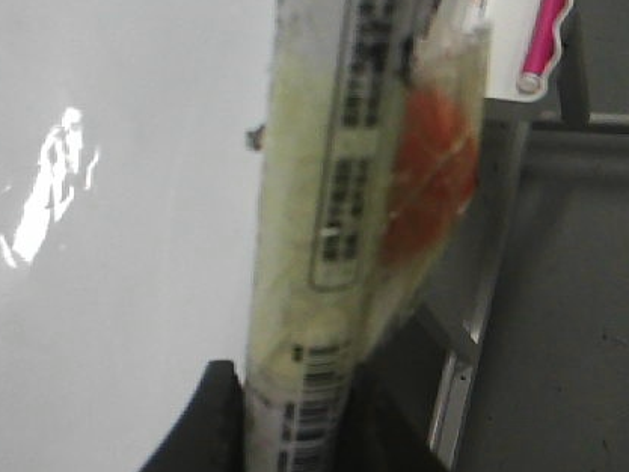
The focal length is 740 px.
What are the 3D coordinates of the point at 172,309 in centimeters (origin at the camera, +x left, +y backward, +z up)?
(5.4, -28.1, -2.8)

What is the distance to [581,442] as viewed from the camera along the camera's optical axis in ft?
3.365

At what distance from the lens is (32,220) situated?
26.1cm

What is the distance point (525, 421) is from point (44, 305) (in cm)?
92.0

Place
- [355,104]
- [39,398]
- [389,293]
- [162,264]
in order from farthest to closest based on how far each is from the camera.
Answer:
[162,264]
[39,398]
[389,293]
[355,104]

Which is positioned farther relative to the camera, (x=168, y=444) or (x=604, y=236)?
(x=604, y=236)

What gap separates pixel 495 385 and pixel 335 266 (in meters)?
1.066

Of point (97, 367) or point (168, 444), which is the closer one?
point (168, 444)

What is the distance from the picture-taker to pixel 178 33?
297 millimetres

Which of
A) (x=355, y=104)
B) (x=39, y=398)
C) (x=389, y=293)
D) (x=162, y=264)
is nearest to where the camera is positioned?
(x=355, y=104)

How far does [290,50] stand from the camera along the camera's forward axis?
6.9cm

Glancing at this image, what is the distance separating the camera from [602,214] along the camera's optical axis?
3.773 ft

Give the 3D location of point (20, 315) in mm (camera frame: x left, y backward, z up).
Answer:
(101, -255, -27)

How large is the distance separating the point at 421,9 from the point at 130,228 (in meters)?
0.220

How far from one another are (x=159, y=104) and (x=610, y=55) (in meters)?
1.130

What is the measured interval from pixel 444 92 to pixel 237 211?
0.206 m

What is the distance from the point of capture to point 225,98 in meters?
0.303

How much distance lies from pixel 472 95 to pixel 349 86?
1.46 inches

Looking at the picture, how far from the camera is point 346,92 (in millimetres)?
71

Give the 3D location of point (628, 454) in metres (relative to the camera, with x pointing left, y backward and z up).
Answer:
(-0.408, -1.003, -0.284)

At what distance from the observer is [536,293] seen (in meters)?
1.135

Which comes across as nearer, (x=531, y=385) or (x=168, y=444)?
(x=168, y=444)

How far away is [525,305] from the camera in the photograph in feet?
3.711
